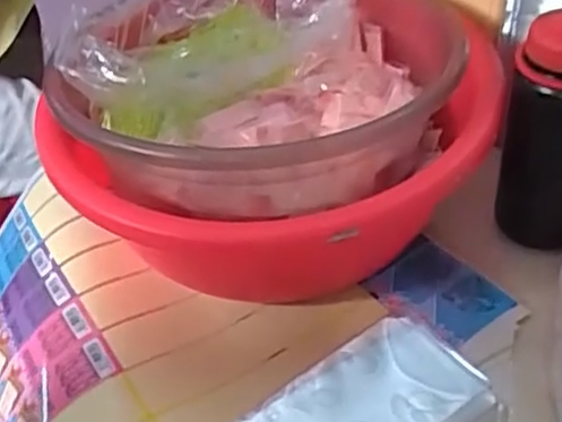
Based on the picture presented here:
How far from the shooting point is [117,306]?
0.527 metres

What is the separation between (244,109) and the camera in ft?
1.812

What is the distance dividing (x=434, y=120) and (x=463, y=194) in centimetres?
11.7

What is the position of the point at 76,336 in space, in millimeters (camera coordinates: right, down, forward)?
(-142, 87, 506)

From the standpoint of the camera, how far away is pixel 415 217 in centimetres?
46.0

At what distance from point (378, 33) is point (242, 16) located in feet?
0.357

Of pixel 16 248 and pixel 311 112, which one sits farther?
pixel 16 248

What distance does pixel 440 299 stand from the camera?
517 millimetres

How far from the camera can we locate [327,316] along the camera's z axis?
0.514 m

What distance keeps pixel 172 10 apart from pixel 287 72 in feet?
0.368

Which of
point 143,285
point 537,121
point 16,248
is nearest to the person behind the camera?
point 537,121

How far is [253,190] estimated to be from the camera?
448 mm

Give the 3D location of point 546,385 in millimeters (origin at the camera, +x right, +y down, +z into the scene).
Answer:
(159, 105, 452)

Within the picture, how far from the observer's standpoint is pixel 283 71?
0.566 m

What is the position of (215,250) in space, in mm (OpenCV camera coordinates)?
(-38, 23, 428)

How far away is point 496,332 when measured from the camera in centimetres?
49.1

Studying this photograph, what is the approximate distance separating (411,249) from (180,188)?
0.605 ft

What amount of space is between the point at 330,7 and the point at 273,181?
0.218 m

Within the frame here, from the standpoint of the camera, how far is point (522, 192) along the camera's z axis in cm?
53.1

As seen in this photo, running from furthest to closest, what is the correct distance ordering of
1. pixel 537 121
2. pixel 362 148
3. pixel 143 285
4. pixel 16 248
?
pixel 16 248 > pixel 143 285 > pixel 537 121 > pixel 362 148

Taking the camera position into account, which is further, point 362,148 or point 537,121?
point 537,121

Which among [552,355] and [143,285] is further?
[143,285]

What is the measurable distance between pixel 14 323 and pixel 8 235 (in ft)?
0.366
